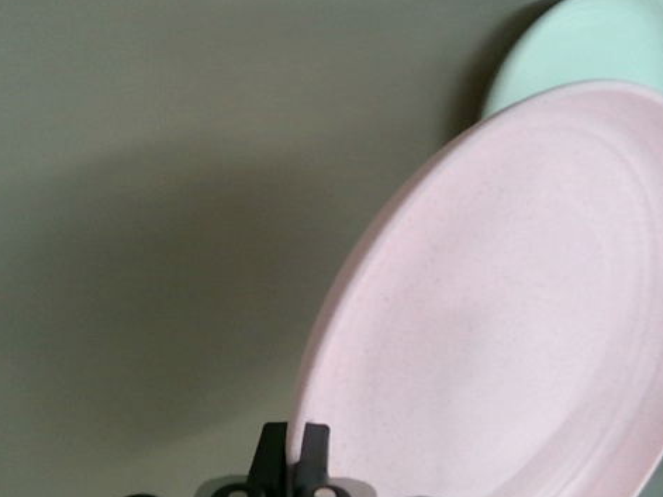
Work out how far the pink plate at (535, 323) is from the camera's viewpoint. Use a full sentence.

From the viewpoint of this photo, the pink plate at (535, 323) is 193 mm away.

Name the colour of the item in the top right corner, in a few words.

Pale mint green

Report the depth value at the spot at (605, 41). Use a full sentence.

As far as I can tell, the spot at (605, 41) is 395 mm from the camera.

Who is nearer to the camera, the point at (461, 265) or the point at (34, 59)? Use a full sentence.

Out of the point at (461, 265) and the point at (34, 59), closest to the camera is the point at (461, 265).

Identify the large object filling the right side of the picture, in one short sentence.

It is a pale pink plate.

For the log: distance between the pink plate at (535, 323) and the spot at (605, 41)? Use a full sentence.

The distance of the pink plate at (535, 323) from the spot at (605, 41) is about 294 mm.

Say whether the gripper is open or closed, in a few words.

Closed on an object's rim

